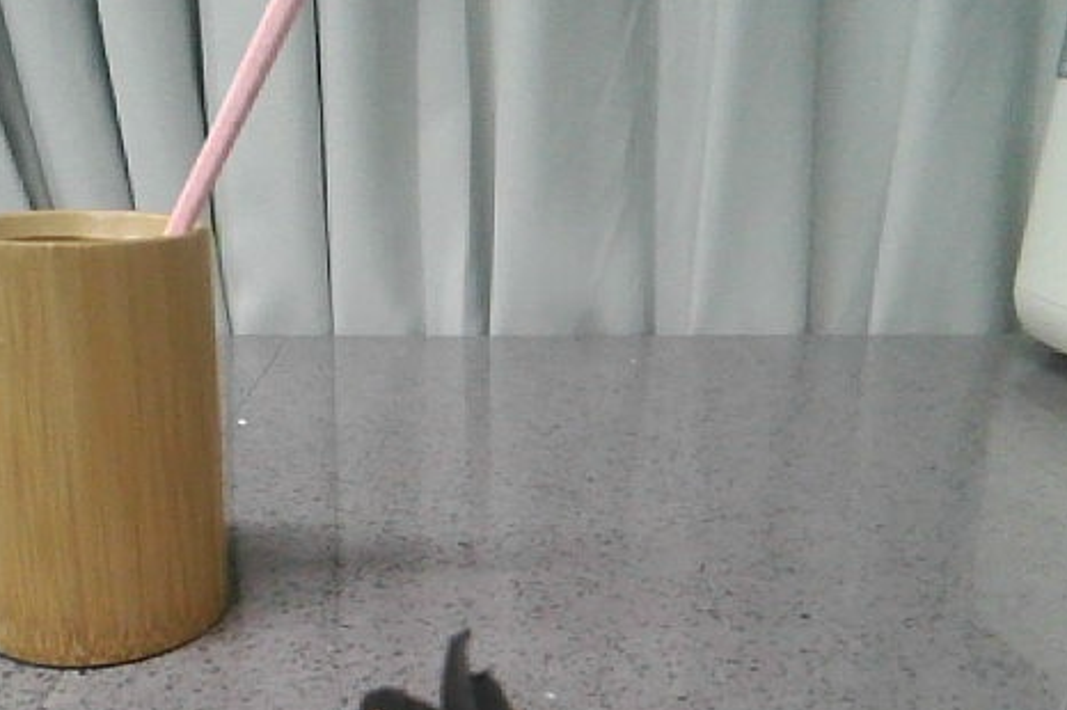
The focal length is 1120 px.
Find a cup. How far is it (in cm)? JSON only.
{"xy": [78, 314], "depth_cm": 31.4}
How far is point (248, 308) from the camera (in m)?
0.78
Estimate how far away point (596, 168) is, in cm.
73.5
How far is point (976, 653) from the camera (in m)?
0.35
